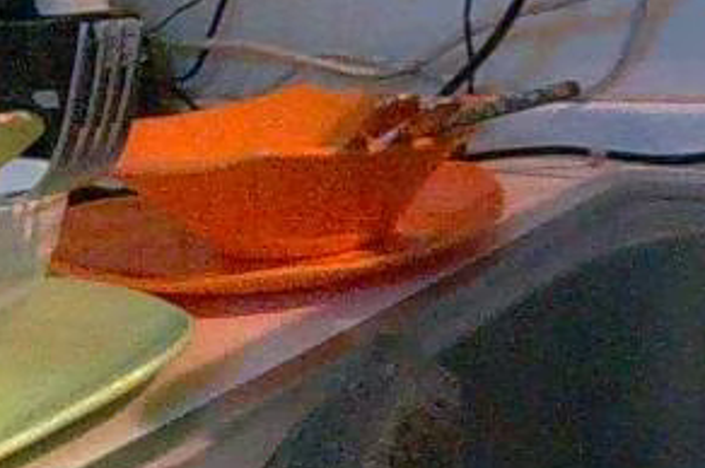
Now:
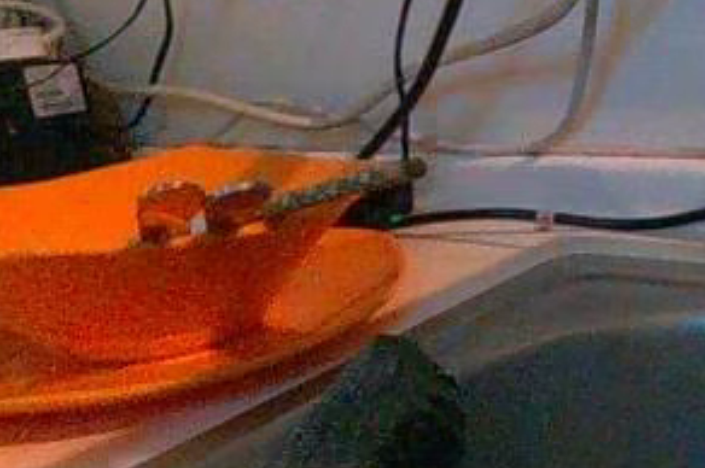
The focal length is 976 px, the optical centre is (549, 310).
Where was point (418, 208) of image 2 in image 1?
[486, 146]
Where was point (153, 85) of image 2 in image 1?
[210, 39]
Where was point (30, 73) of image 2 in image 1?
[98, 26]
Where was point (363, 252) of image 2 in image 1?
[462, 177]
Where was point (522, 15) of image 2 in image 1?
out of view
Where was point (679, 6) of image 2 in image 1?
out of view
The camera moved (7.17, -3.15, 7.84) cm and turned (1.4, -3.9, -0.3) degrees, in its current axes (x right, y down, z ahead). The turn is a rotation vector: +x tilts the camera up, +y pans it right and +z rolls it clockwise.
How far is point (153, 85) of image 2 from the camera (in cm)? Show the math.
In image 1: (210, 39)
Lens distortion: small
With the camera's turn undone = (210, 39) rotated by (-1.4, 3.9, 0.3) degrees = (286, 68)
Parallax in x = 286 - 153 = 133 px
Pixels from centre = 286 - 549 = -263 px
Depth = (focal length · move right - pixels from centre · move ahead) / parallax = (976 · 7.17 - (-263) · 7.84) / 133 = (6997.92 - (-2061.92)) / 133 = 9059.84 / 133 = 68.1 cm
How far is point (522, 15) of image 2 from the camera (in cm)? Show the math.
In image 1: out of view, so can't triangulate
Estimated depth ≈ 48.7 cm
